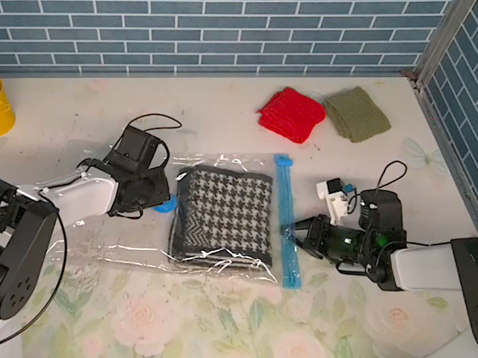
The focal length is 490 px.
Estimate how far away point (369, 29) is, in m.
1.163
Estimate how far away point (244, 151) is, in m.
1.090
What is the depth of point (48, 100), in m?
1.187
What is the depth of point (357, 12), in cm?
111.9
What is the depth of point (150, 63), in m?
1.250
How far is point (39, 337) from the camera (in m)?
0.833
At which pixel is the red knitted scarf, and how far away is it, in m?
(292, 115), 1.101 m
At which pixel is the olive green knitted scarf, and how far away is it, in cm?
(353, 112), 110.1 cm
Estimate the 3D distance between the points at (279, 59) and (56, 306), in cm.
78.2
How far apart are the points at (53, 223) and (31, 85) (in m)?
0.757
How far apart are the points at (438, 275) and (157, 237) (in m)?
0.507
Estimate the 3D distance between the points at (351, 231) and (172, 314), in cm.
34.5
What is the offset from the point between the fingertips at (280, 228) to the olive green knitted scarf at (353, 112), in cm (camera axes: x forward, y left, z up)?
17.0, -20.4, 22.5
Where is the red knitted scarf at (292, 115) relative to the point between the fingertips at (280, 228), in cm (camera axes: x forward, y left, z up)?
17.0, -6.5, 21.9
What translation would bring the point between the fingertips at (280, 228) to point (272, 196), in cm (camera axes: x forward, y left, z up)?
4.8, 0.5, 5.4
